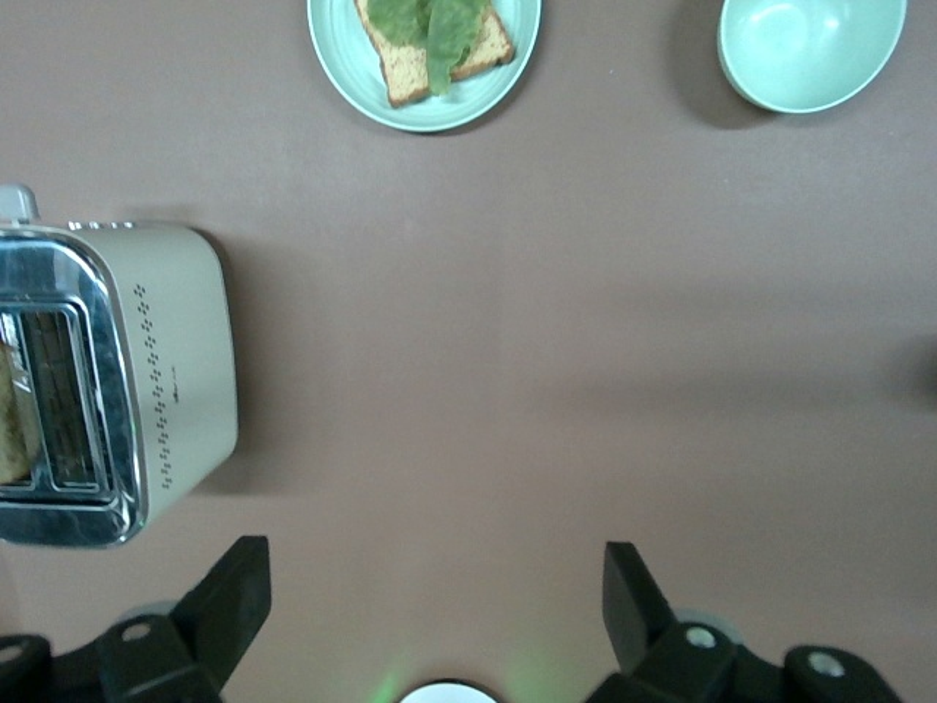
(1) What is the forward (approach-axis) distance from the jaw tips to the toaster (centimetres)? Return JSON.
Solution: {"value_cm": 24.7}
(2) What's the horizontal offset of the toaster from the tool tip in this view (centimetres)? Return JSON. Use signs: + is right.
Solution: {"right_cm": -24.8}
